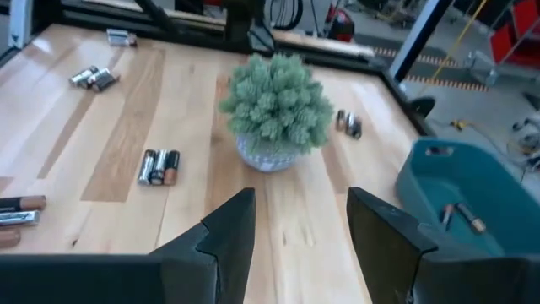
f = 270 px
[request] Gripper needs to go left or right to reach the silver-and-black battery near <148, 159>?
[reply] Left.
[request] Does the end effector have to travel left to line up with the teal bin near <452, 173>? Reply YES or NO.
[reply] NO.
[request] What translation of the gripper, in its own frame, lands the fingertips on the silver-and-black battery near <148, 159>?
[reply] 16.7 cm left, 7.0 cm down and 22.1 cm forward.
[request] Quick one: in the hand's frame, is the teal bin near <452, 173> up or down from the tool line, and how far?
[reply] 12.6 cm down.
